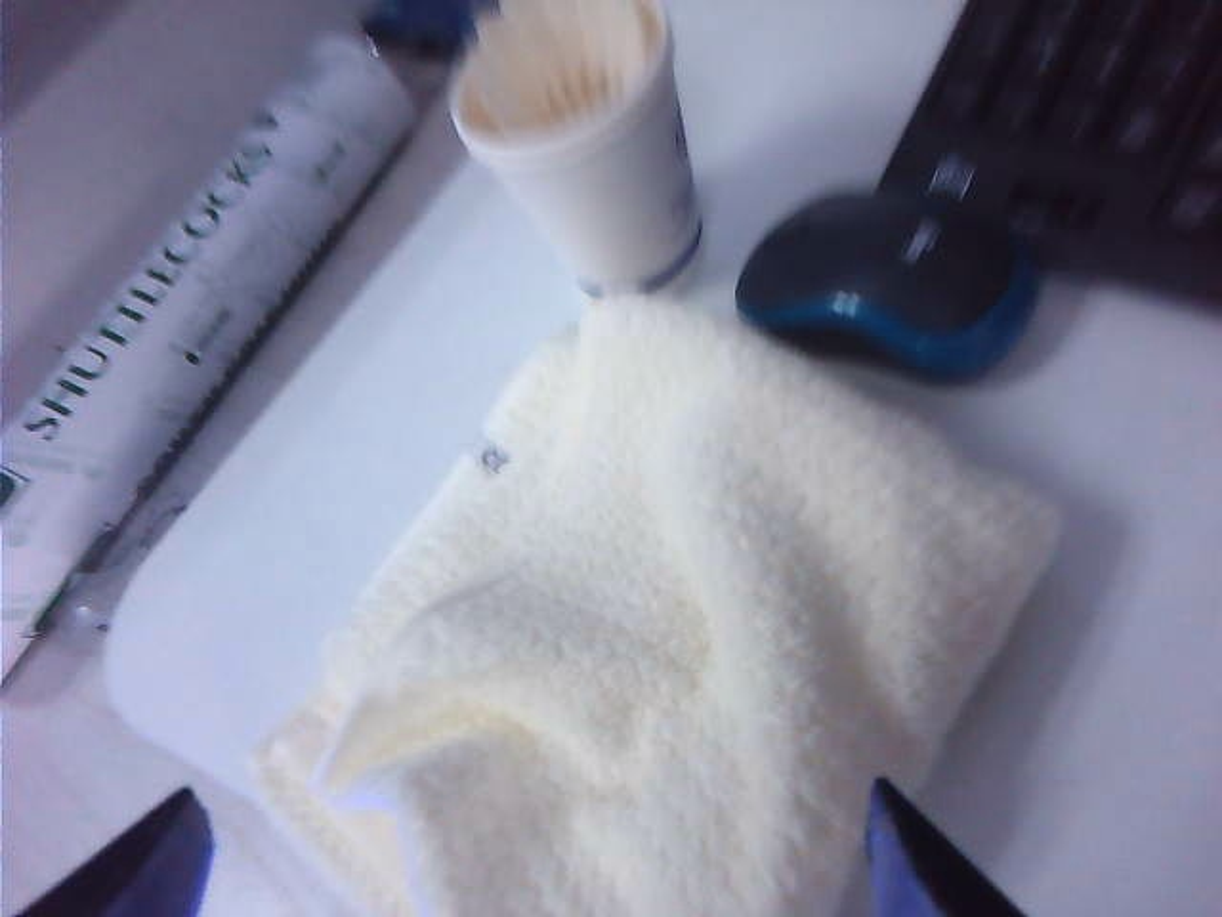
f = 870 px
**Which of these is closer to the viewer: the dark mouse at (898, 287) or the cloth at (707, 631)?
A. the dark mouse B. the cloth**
B

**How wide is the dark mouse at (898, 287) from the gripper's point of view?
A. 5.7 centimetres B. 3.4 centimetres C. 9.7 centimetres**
A

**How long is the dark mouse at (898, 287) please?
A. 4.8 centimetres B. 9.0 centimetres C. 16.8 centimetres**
B

